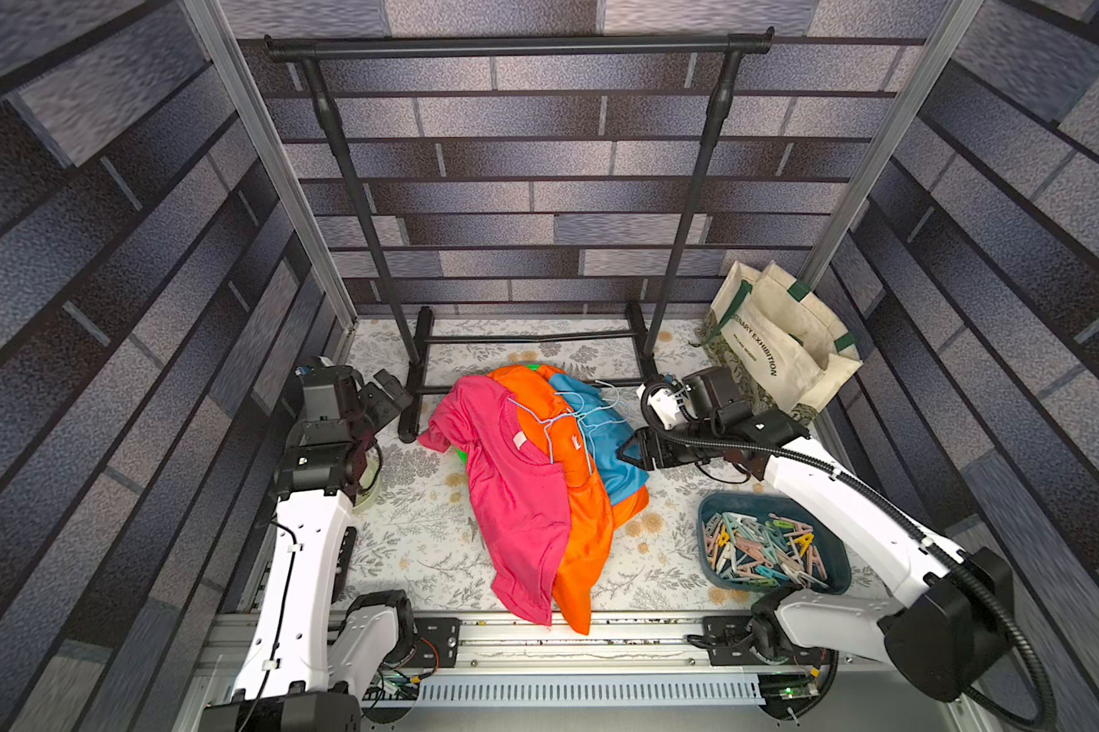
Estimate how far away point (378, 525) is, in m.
0.884
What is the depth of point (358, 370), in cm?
112.8
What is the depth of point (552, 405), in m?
0.925
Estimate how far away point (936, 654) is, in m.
0.406
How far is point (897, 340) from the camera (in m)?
0.880
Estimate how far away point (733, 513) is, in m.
0.880
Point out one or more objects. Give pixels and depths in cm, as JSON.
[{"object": "black clothes rack", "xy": [640, 338], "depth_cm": 115.1}]
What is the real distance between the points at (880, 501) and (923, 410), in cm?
47.8
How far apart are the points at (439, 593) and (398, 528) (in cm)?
14.7
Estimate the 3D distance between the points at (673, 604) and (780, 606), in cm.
20.0
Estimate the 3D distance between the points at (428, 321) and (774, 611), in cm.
94.7
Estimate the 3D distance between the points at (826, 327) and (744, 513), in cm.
43.8
